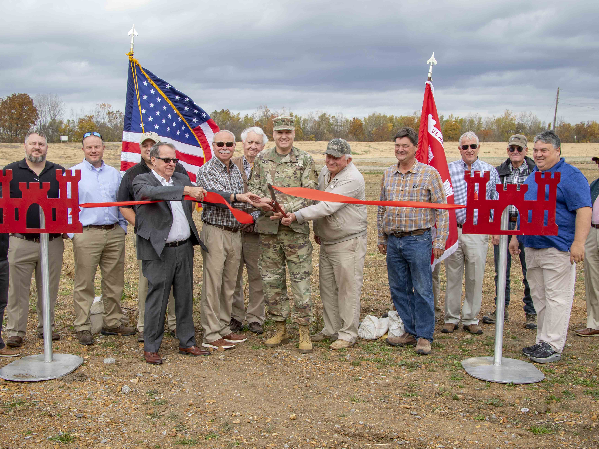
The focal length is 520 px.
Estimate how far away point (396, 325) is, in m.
6.320
